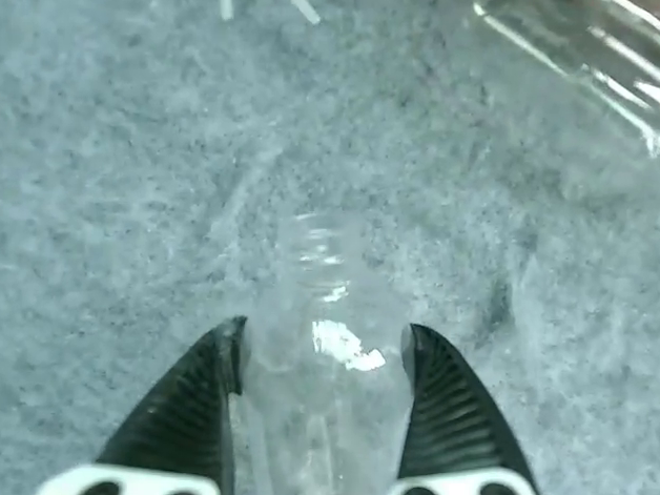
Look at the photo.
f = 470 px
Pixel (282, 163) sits 14 centimetres from the camera.
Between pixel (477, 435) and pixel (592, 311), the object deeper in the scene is pixel (592, 311).
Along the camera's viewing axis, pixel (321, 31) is 14 centimetres out.
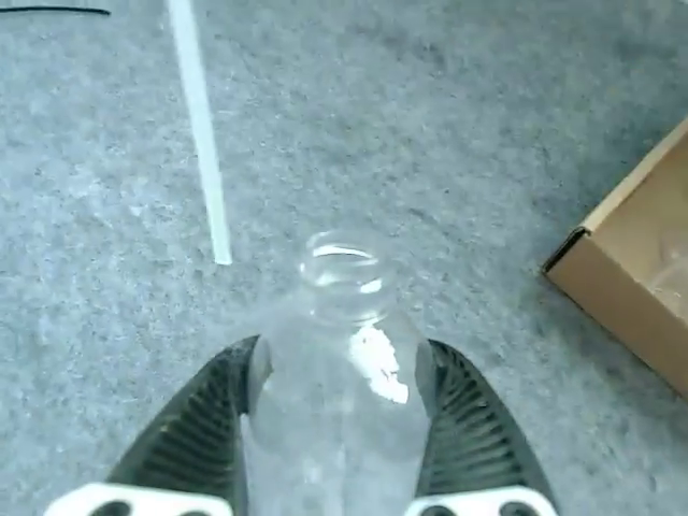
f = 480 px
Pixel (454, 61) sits 30 centimetres from the camera.
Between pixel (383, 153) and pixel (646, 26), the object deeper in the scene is pixel (646, 26).
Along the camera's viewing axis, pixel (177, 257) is 22 centimetres out.
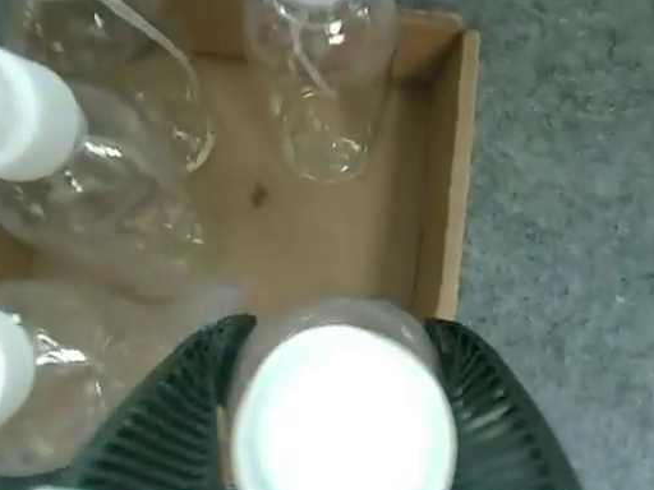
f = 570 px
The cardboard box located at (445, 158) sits 19 centimetres from the camera.
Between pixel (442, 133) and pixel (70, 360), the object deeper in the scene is pixel (442, 133).
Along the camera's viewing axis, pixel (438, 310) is 17 centimetres out.
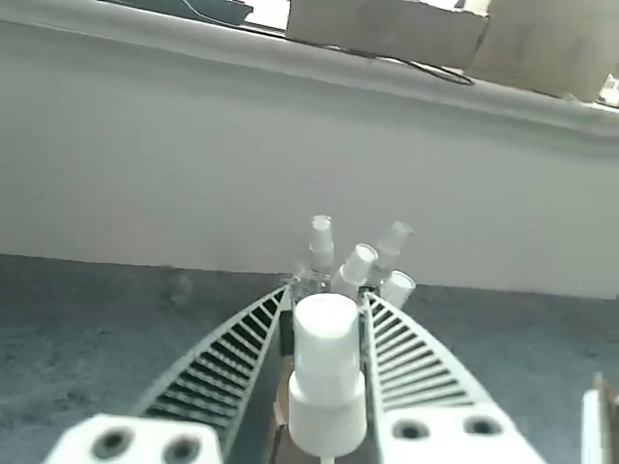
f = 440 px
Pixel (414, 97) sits 40 centimetres from the camera.
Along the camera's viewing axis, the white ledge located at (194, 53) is 38 centimetres out.
